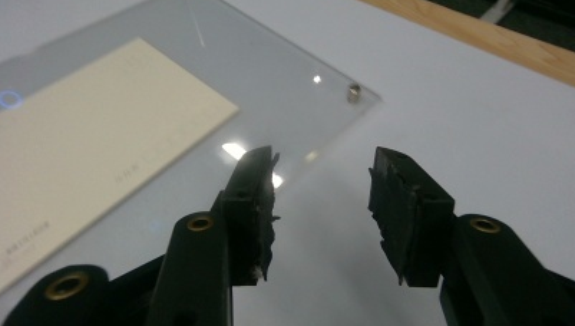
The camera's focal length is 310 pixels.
[request] What is the distance between the camera and the point at x=309, y=76 (m)?
[reply] Around 0.243 m
[request] What depth would a depth sensor at the camera report for the point at x=75, y=145 (m)?
[reply] Around 0.210 m
[request] Please report the distance between the lens and the point at x=544, y=86. Report lengths in m.
[reply] Around 0.230 m
[request] Say which is nearer to the lens: the point at x=58, y=78 or the point at x=568, y=174.
[reply] The point at x=568, y=174
[request] From this vantage point, how far off is the point at x=569, y=2 (m)?
[reply] Around 1.374 m
[request] The point at x=360, y=303 is how far from the camera (m)?
[reply] Around 0.151 m
[request] Can you measure the point at x=568, y=174 to the point at x=544, y=86 (m)?
[reply] Around 0.080 m
